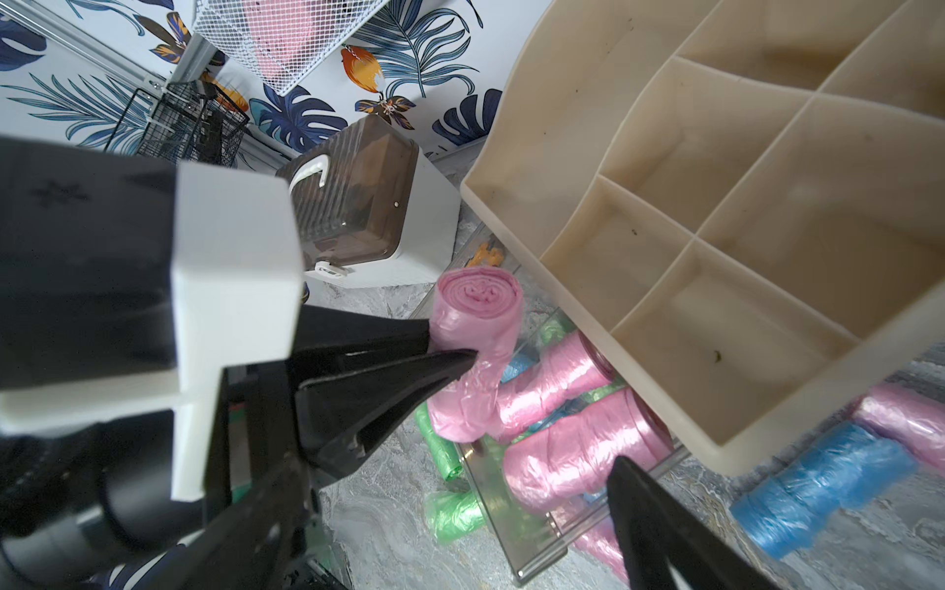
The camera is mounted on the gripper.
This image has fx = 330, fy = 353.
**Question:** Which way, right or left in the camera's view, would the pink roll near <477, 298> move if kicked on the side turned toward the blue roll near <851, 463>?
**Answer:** left

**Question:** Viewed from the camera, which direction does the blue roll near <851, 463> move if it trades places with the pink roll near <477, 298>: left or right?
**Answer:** left

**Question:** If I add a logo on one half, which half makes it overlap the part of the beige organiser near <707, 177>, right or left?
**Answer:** right

